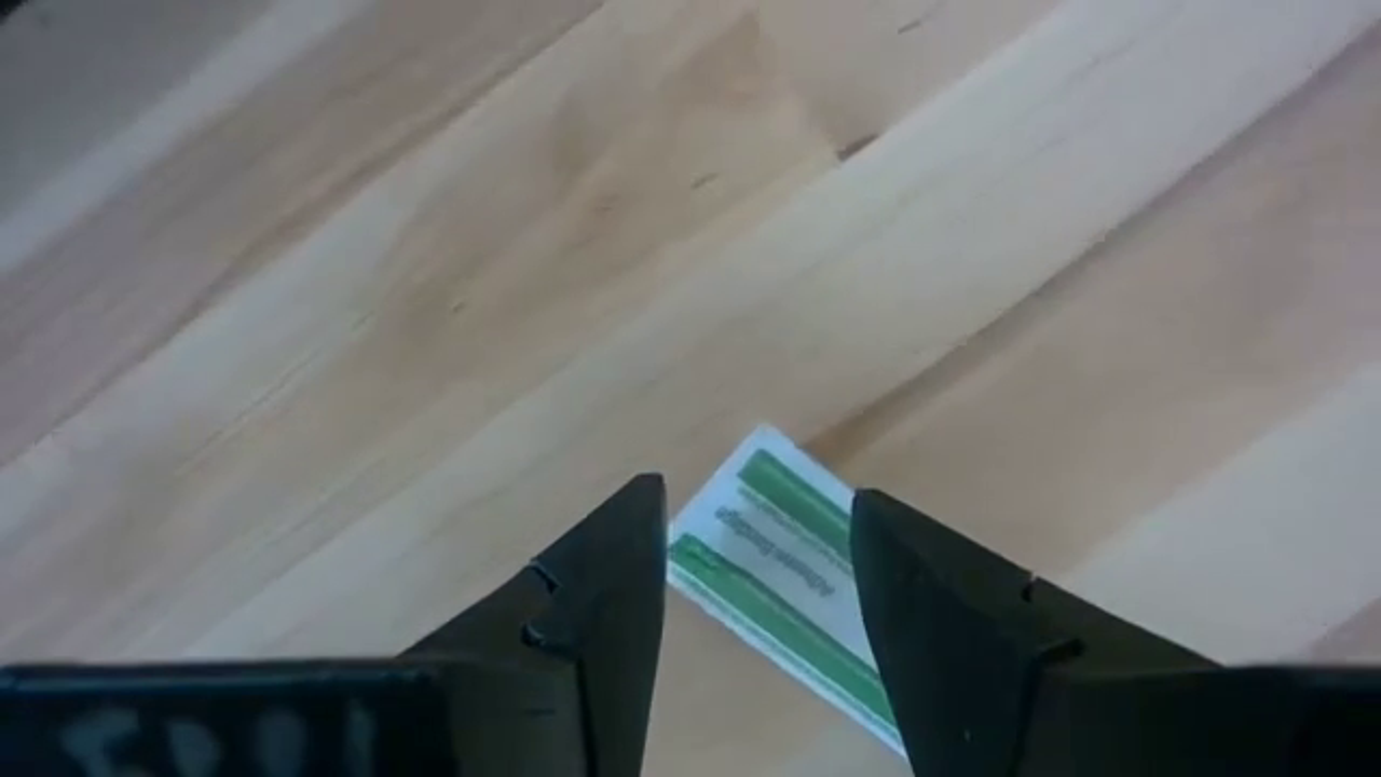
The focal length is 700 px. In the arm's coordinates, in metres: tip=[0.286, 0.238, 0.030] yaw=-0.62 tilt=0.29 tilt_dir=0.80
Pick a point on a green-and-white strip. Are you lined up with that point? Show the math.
Green-and-white strip: pixel (760, 568)
Spot straight below the gripper: (747, 491)
Offset right in the picture ~ 0.003 m
Offset up in the picture ~ -0.014 m
Picture right, in the arm's axes = (cos(yaw), sin(yaw)) = (cos(-0.62), sin(-0.62)) = (0.814, -0.581)
Picture up, in the arm's axes = (-sin(yaw), cos(yaw)) = (0.581, 0.814)
Move = offset right * picture right + offset up * picture up = 0.003 * (0.814, -0.581) + (-0.014) * (0.581, 0.814) = (-0.006, -0.013) m
Target = tip + move = (0.286, 0.238) + (-0.006, -0.013) = (0.280, 0.225) m
Length of the move = sqrt((-0.006)**2 + (-0.013)**2) = 0.014 m
Lined up (within 0.02 m)? 0.014 < 0.02, so yes
